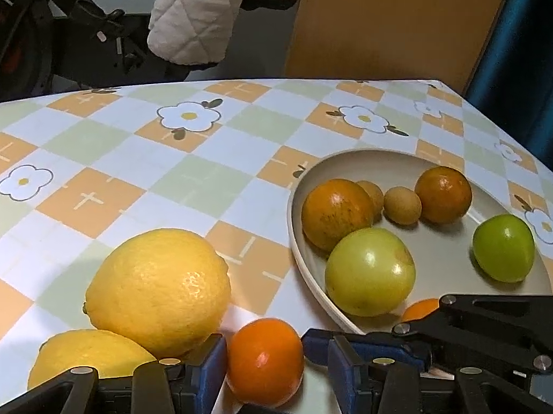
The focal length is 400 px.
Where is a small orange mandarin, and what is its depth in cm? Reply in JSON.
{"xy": [266, 362], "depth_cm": 16.3}
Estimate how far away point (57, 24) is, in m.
0.846
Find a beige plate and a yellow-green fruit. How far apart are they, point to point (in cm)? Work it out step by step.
Beige plate: pixel (301, 252), depth ≈ 23.0 cm
Yellow-green fruit: pixel (369, 272), depth ≈ 19.5 cm
Offset in the image plane ≈ 3.3 cm
Depth offset = 23.0 - 19.5 = 3.5 cm
Distance = sqrt(offset in the image plane^2 + depth offset^2) = sqrt(3.3^2 + 3.5^2) = 4.8 cm
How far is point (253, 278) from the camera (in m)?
0.232
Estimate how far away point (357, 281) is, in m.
0.196
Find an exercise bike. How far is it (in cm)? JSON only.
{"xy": [17, 32], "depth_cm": 80.3}
